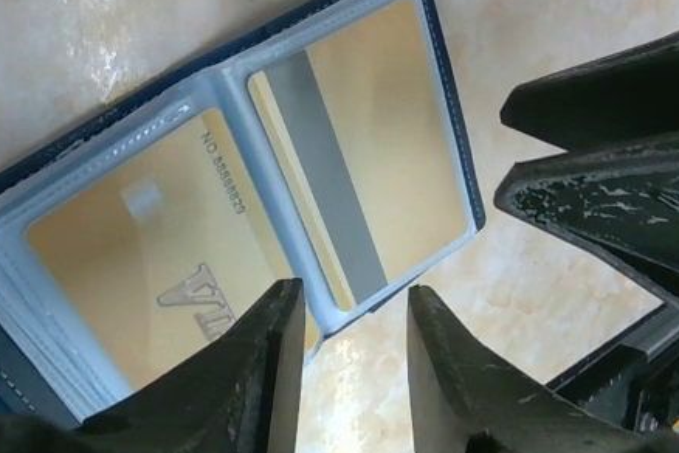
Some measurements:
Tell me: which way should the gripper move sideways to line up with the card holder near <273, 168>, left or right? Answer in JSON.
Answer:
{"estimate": "left"}
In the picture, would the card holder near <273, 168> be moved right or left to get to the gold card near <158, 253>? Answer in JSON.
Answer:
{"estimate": "left"}
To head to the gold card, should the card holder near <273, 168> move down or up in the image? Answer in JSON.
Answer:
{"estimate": "down"}
